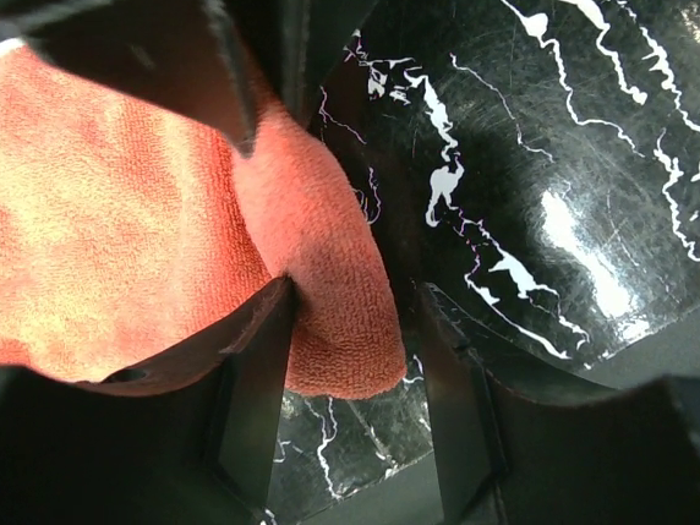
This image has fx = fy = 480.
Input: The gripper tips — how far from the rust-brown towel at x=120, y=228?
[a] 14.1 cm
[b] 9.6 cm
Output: b
